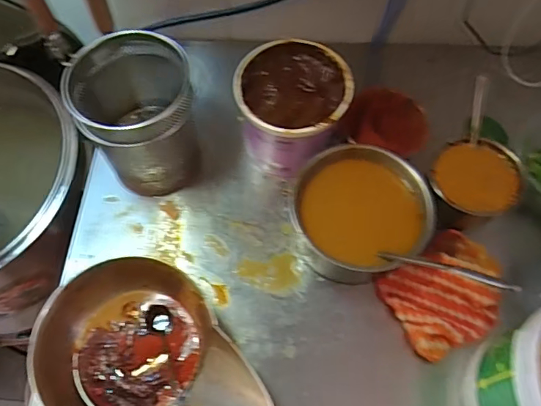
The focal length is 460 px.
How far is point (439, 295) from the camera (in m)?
0.582
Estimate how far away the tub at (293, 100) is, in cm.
68.8
